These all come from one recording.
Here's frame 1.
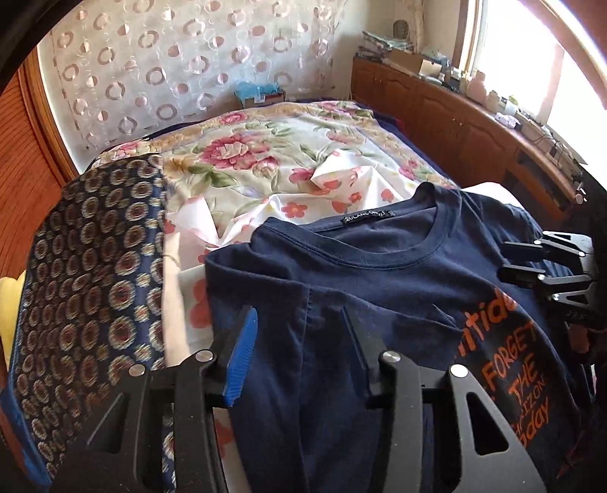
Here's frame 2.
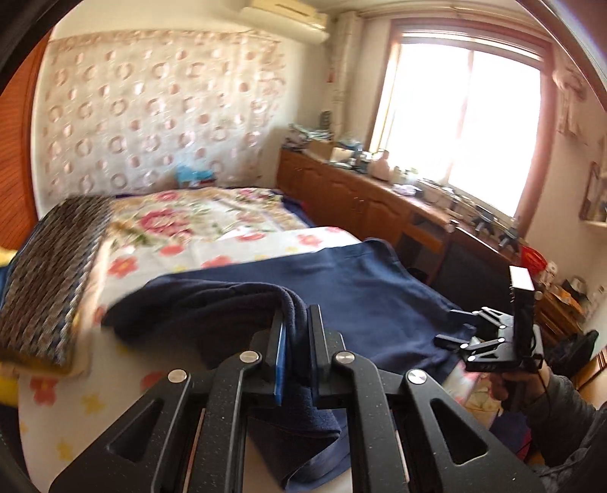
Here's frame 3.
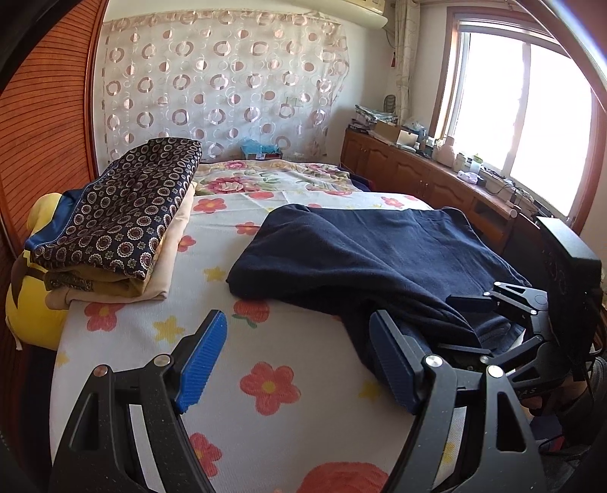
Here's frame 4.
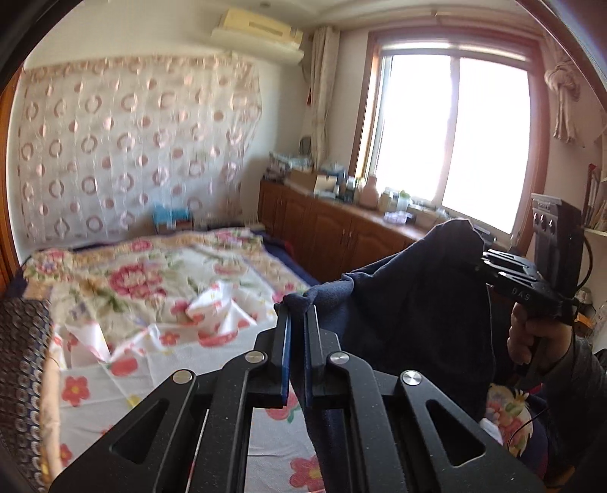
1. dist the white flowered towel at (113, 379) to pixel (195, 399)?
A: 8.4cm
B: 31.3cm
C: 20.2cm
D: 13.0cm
B
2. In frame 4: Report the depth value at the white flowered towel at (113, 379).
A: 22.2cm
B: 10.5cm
A
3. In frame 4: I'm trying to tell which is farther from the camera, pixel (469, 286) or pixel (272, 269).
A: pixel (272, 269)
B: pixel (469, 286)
A
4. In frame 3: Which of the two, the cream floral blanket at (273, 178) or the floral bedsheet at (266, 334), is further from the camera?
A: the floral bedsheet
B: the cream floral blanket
B
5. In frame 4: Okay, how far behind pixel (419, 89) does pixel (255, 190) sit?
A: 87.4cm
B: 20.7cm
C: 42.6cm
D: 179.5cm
A
